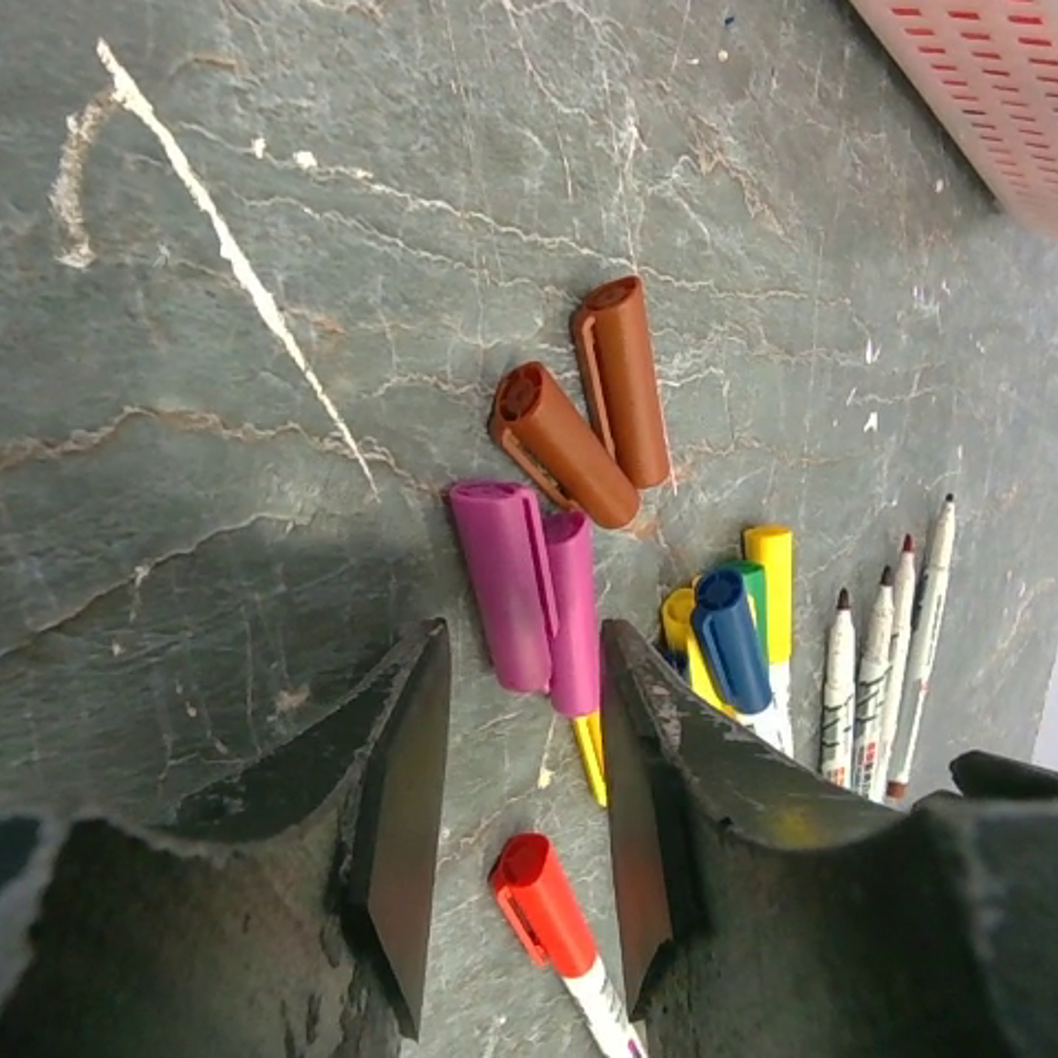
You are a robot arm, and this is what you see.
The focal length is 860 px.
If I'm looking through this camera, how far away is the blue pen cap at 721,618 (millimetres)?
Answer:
189 mm.
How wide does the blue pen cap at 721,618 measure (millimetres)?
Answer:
12 mm.
